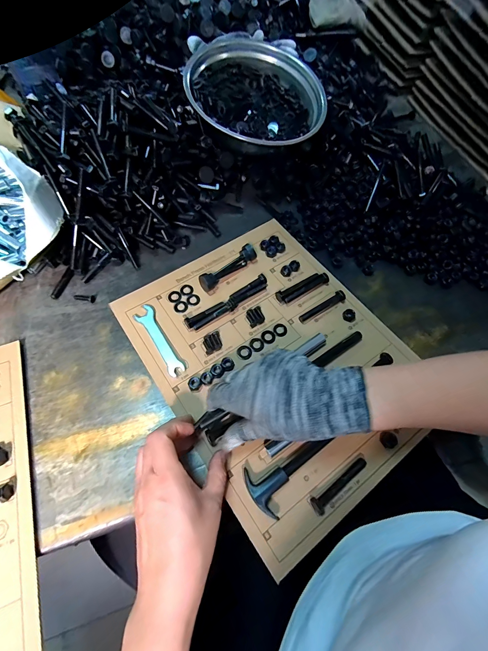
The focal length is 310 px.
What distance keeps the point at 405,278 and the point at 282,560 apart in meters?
0.40

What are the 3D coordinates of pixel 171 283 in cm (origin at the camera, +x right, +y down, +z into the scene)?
(-10.7, -6.2, 45.5)

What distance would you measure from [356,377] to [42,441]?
353 mm

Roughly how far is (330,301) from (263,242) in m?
0.14

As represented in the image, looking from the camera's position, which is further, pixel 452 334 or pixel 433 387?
pixel 452 334

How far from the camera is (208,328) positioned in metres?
0.42

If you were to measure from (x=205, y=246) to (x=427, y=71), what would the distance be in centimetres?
60.1

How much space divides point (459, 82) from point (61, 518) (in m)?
0.92

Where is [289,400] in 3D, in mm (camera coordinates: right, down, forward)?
(40, 67, 271)

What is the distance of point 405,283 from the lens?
0.46 meters

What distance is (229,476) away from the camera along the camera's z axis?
0.34 m

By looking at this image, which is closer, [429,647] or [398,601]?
[429,647]

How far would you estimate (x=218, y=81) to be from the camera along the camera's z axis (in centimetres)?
48.0

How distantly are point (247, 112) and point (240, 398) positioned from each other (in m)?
0.46

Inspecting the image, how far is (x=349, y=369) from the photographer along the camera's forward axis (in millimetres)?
288

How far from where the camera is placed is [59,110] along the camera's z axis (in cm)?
39.0

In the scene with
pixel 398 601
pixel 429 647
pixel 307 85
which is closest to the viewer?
pixel 429 647

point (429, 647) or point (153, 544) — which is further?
point (153, 544)

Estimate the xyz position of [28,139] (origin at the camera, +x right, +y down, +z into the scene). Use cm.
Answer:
(-27.3, -23.6, 38.8)

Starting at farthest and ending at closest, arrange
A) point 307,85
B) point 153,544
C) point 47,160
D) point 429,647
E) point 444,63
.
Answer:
point 444,63, point 307,85, point 47,160, point 153,544, point 429,647

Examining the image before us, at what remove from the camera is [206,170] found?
49.4 cm

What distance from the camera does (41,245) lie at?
397mm

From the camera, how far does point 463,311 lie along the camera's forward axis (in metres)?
0.45
